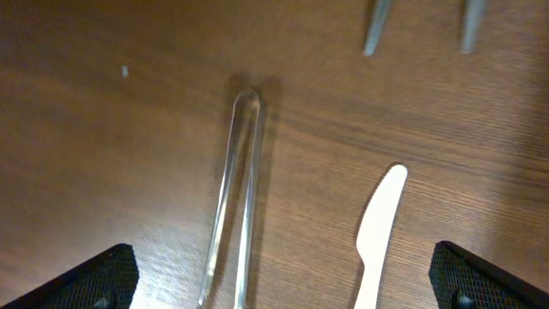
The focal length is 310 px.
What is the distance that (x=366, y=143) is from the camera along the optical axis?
0.774ft

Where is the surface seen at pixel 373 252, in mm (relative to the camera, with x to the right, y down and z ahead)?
(77, 76, 237)

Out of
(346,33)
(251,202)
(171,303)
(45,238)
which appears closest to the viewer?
(346,33)

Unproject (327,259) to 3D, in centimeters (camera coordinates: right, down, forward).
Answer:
(4.3, 8.4, 24.8)

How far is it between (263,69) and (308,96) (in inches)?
1.68

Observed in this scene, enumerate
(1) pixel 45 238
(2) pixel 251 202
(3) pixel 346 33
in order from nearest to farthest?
(3) pixel 346 33 → (2) pixel 251 202 → (1) pixel 45 238

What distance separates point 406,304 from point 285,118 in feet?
0.567

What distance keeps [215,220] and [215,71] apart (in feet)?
0.409

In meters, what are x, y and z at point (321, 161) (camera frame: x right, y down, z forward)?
(0.037, 0.006, 0.244)

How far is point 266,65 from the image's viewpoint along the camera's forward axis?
0.815 feet

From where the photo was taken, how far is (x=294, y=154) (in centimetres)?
24.8

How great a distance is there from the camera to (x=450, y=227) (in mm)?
227

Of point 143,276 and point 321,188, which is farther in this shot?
point 143,276

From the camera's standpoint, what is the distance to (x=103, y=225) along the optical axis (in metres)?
0.292

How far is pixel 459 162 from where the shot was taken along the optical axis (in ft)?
0.729

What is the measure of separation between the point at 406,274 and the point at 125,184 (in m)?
0.249

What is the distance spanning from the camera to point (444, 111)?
0.728 feet

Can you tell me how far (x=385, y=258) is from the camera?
23.9 centimetres

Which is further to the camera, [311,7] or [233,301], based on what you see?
[233,301]

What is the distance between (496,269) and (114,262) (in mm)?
97

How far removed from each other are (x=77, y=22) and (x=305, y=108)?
223 mm

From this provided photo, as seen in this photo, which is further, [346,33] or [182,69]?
[182,69]

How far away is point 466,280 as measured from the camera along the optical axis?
0.076 metres
